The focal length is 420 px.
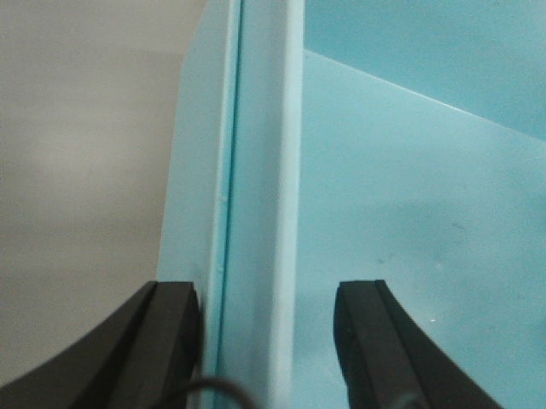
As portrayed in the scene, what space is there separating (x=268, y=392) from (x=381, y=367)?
22mm

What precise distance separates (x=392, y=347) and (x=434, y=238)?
0.17 meters

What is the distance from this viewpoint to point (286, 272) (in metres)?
0.08

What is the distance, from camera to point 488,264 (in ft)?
0.82

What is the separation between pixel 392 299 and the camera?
0.09 meters

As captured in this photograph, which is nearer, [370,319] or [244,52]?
[370,319]

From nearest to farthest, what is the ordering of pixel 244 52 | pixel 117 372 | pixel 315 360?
pixel 117 372 → pixel 244 52 → pixel 315 360

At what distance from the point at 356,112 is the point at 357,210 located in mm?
54

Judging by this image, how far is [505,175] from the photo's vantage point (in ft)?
0.92

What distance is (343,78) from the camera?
0.765 ft

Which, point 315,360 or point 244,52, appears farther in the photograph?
point 315,360

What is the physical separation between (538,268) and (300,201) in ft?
0.56

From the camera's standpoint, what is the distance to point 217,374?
10.0 centimetres

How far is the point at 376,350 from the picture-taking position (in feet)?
0.26

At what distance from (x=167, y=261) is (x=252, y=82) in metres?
0.12

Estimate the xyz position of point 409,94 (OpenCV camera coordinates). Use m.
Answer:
(0.086, -0.054, 0.248)

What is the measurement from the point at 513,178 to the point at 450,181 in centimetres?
6.9

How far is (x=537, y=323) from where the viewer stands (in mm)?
263

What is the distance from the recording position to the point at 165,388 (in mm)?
70

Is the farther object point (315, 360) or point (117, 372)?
point (315, 360)

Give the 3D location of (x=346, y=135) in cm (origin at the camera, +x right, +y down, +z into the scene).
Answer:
(4.5, -2.7, 22.4)

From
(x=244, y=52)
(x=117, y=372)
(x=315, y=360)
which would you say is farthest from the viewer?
(x=315, y=360)

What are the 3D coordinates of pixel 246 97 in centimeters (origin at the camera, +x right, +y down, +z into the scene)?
(-0.5, -2.4, 11.3)
